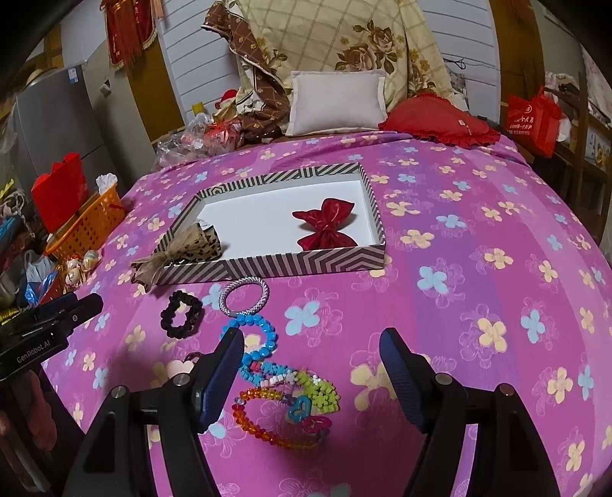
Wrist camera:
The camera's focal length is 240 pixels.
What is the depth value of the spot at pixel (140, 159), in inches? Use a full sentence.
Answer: The spot at pixel (140, 159) has a depth from the camera of 49.7 inches.
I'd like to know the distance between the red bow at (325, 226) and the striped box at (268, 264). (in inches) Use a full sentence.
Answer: The estimated distance from the striped box at (268, 264) to the red bow at (325, 226) is 3.5 inches.
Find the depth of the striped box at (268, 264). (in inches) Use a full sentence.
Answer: The image puts the striped box at (268, 264) at a depth of 10.2 inches.
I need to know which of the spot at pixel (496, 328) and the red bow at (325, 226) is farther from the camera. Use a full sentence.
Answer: Looking at the spot at pixel (496, 328) and the red bow at (325, 226), the one further back is the red bow at (325, 226).
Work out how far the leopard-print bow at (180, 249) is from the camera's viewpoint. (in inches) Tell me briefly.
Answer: The depth of the leopard-print bow at (180, 249) is 11.0 inches.
